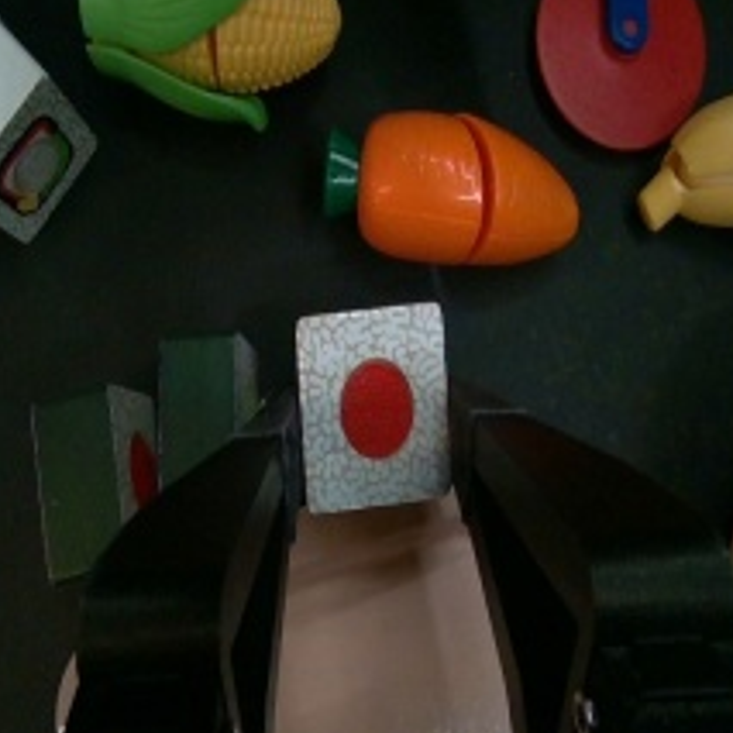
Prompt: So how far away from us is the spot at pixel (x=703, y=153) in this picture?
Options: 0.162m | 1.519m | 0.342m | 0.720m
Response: 0.162m

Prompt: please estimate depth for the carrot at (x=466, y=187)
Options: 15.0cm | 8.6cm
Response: 15.0cm

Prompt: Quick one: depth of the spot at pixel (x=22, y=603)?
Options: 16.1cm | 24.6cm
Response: 16.1cm

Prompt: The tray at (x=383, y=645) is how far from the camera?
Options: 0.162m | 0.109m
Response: 0.162m

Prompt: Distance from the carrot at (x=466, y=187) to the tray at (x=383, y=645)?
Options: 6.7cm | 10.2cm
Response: 10.2cm

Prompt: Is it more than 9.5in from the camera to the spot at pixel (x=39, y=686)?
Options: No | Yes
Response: No

